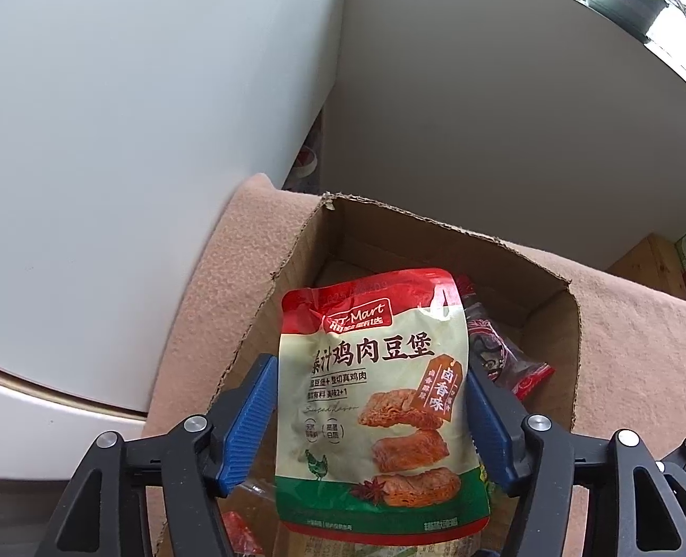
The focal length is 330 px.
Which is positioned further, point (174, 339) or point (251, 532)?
point (174, 339)

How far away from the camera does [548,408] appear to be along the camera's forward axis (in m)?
0.146

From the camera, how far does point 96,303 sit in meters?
0.127

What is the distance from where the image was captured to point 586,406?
18.5cm

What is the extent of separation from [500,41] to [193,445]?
62.7 centimetres

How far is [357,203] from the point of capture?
0.583ft

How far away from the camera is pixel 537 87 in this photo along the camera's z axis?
0.446m

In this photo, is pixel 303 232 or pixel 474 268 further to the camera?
pixel 474 268

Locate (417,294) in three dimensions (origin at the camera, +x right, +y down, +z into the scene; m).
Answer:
(0.026, 0.006, 0.112)

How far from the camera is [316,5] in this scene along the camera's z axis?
296 mm

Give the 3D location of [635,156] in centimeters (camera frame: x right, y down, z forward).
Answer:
(65.0, -27.5, 46.9)

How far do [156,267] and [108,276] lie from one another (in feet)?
0.149

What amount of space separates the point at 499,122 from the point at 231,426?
0.670 meters

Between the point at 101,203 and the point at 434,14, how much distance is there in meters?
0.545

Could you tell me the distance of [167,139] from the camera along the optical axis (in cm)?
15.6

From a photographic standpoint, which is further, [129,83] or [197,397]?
[197,397]

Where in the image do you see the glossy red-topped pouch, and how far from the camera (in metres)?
(379, 399), 0.099 metres

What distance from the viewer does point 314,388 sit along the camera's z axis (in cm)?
11.1
